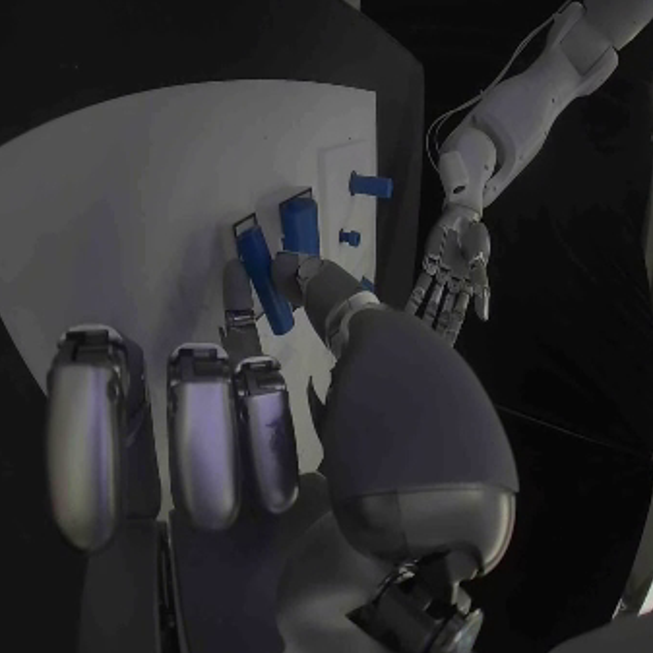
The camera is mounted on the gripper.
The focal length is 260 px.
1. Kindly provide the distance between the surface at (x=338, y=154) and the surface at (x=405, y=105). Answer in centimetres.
31.2
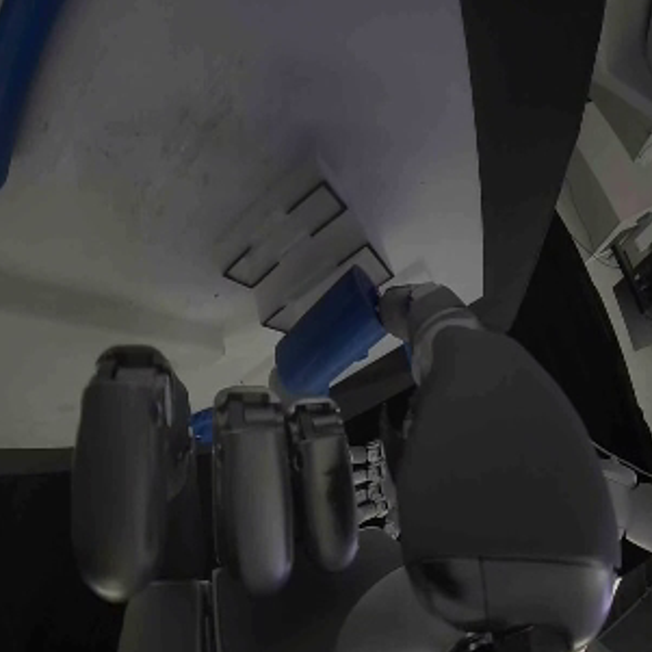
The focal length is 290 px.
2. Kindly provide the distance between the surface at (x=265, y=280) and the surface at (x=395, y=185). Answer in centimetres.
7.1
